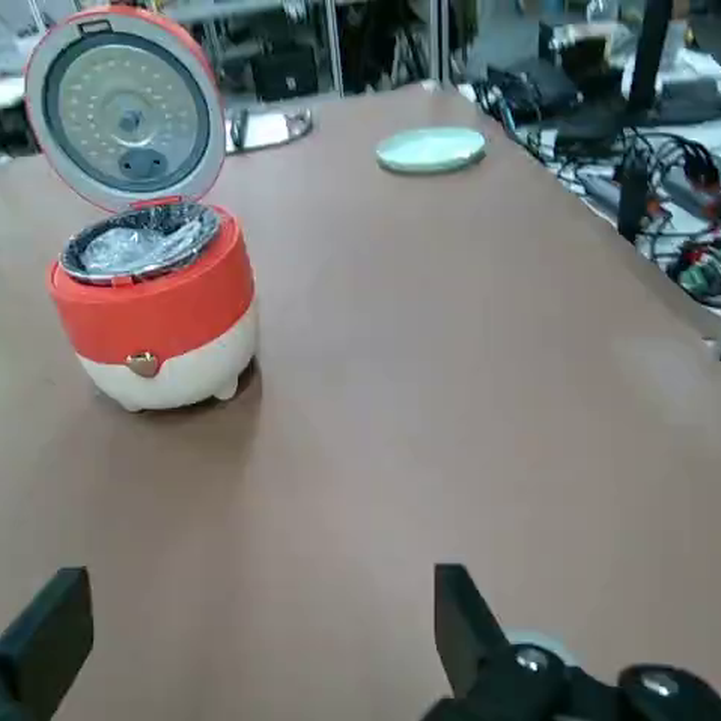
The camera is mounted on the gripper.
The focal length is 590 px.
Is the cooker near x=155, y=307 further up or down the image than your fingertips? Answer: up
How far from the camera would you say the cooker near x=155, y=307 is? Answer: roughly 46.1 centimetres
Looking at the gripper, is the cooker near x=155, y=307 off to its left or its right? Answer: left
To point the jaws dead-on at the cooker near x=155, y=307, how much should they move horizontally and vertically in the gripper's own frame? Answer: left: 10.7 centimetres, up: 6.3 centimetres
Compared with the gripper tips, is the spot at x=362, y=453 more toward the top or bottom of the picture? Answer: top
